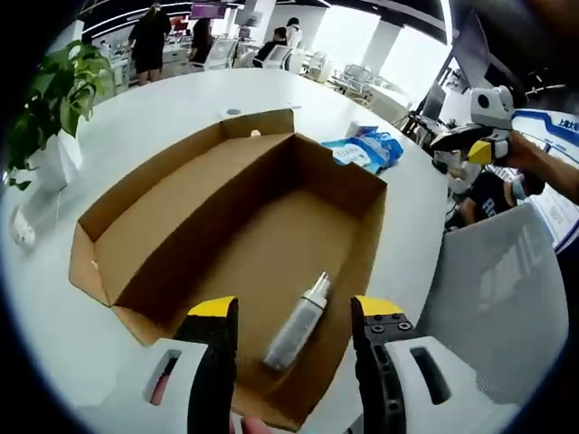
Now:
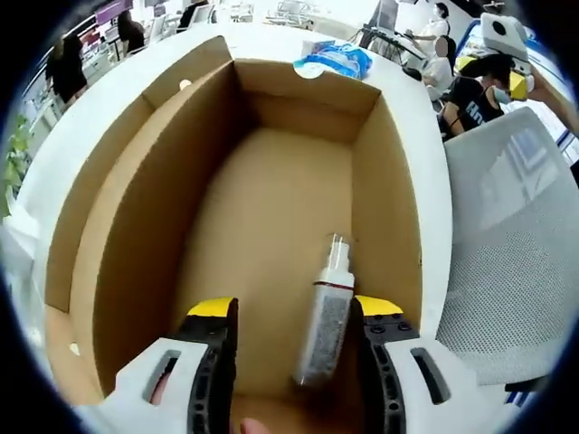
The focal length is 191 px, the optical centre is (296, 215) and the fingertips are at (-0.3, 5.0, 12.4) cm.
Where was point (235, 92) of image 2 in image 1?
[291, 156]
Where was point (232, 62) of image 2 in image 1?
[294, 135]
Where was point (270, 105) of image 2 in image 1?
[312, 173]
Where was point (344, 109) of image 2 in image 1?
[360, 191]
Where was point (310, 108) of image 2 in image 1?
[338, 184]
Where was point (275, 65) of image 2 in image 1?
[321, 148]
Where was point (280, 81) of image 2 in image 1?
[322, 161]
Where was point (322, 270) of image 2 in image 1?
[307, 290]
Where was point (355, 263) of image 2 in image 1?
[331, 294]
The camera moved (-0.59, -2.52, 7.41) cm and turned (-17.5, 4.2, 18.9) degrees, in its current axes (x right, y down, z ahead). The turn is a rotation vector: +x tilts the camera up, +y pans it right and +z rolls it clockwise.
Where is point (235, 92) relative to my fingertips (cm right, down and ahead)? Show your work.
Same point in image 1: (291, 156)
Lens distortion: too large to triangulate
Depth by eye ≈ 16.5 cm
Right of the camera ≈ -6.5 cm
Down from the camera ≈ -13.0 cm
From the fingertips = (right, down, depth) - fingertips = (-6.5, -13.0, 16.5) - (-0.3, 5.0, 12.4) = (-6.2, -18.0, 4.1) cm
Would closing now pinch that exact spot? no
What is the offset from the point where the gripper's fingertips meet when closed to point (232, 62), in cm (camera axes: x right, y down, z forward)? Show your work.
Same point in image 1: (294, 135)
Lens distortion: too large to triangulate
Depth by eye ≈ 13.4 cm
Right of the camera ≈ -6.2 cm
Down from the camera ≈ -14.8 cm
From the fingertips = (right, down, depth) - fingertips = (-6.2, -14.8, 13.4) - (-0.3, 5.0, 12.4) = (-5.9, -19.8, 1.0) cm
Would closing now pinch that exact spot? no
